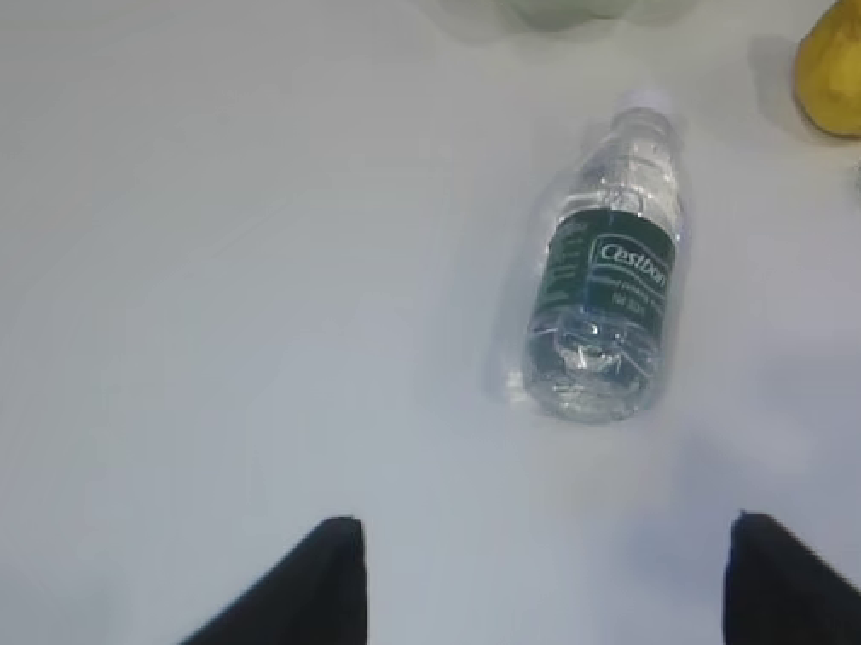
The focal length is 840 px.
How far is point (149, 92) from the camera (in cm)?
50.3
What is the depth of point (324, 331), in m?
0.427
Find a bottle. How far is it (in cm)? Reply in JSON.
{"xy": [606, 290], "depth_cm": 36.4}
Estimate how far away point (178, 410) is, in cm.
41.0
